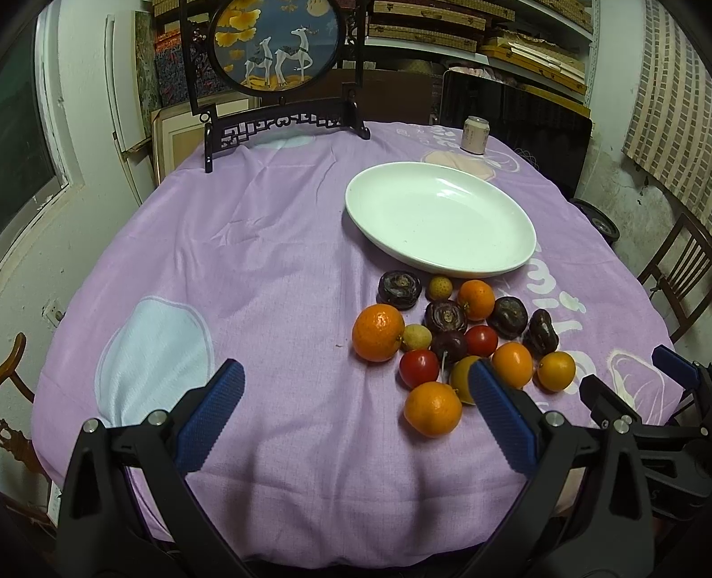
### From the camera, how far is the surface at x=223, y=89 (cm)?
Its depth is about 100.0 cm.

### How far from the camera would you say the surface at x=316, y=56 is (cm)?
Its depth is about 45.1 cm.

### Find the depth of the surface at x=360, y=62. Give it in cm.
The camera is 49.9 cm from the surface at x=360, y=62.

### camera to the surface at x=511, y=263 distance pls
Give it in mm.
That's 274 mm.

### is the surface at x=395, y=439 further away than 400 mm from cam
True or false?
false

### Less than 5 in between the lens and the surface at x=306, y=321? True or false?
false

